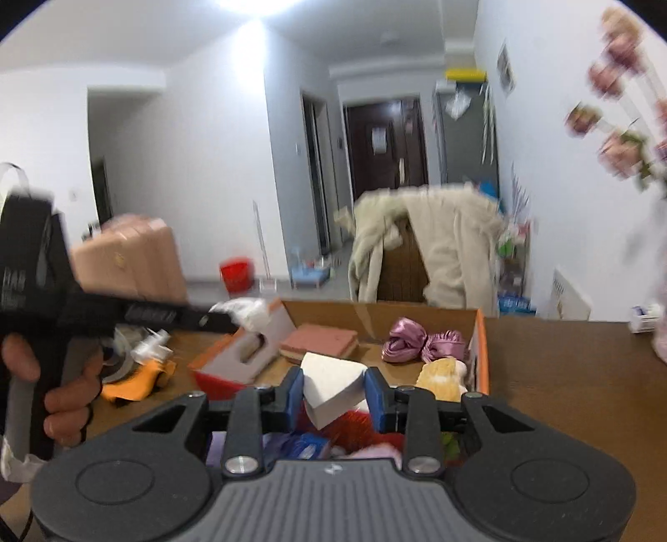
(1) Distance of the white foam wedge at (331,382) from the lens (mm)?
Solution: Around 133 millimeters.
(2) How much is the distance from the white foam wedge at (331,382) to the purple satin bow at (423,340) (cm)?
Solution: Around 31.6 centimeters.
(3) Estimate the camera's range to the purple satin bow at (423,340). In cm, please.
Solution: Around 42.3 centimeters.
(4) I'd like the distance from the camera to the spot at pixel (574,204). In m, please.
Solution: Around 0.879 meters.
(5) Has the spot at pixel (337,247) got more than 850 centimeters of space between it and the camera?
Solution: No.
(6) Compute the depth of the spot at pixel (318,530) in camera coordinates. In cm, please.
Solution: Around 3.8 centimeters.
